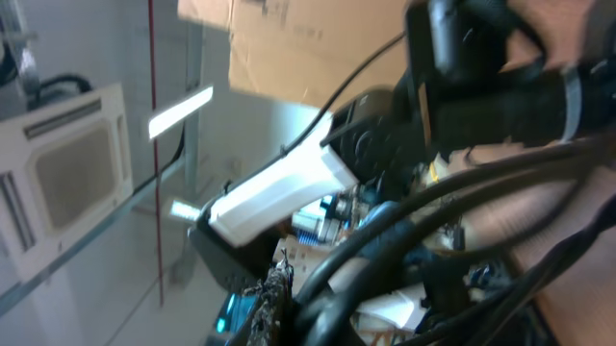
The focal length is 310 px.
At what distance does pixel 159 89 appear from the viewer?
3045mm

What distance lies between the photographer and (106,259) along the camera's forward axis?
3.081m

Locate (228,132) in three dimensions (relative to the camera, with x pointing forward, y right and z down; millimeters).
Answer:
(3641, -899, -458)

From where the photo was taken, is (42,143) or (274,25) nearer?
(274,25)

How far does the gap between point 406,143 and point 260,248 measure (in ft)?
0.742

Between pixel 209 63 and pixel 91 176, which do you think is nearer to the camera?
pixel 91 176

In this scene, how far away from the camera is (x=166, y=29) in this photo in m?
2.871

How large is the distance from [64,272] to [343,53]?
121.98 inches

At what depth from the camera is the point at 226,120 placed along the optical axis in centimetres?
357.4

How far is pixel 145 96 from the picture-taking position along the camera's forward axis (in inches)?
114.18

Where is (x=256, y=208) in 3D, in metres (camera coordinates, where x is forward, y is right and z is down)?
(0.329, -0.052, 0.039)

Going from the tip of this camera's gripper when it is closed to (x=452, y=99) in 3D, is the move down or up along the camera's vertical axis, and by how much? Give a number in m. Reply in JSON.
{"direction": "up", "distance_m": 0.088}

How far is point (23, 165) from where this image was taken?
1.588 meters

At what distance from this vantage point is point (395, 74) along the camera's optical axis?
2.697ft

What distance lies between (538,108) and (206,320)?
4.524m

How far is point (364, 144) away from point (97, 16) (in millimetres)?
2744

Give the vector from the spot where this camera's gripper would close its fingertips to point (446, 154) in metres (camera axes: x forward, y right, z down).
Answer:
(0.151, 0.111, -0.048)

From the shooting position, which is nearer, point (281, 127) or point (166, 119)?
point (166, 119)

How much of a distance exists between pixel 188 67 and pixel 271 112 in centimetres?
99.6

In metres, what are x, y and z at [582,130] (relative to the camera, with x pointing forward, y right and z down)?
(0.211, 0.189, -0.028)

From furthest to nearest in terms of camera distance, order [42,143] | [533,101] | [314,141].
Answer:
[42,143] → [314,141] → [533,101]

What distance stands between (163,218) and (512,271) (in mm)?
3806

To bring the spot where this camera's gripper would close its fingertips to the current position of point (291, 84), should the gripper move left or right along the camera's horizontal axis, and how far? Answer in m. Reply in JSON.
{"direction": "left", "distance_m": 0.042}

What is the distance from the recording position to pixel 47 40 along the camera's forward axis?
1.977 m

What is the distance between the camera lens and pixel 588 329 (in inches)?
13.71

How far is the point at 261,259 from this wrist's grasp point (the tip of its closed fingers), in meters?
0.300

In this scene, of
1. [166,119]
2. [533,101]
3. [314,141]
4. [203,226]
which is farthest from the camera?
[166,119]
